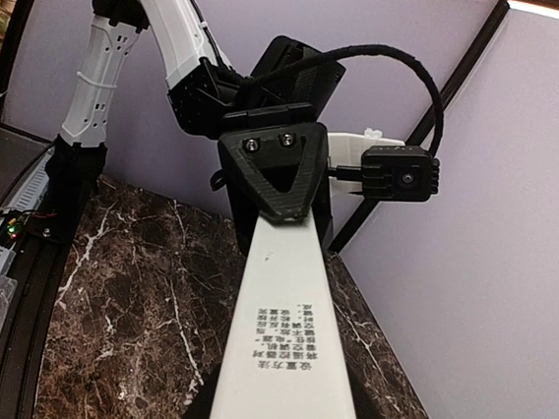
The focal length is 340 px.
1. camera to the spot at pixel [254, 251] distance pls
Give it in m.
0.125
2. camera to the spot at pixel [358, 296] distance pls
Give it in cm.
86.1
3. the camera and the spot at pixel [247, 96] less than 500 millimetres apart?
Yes
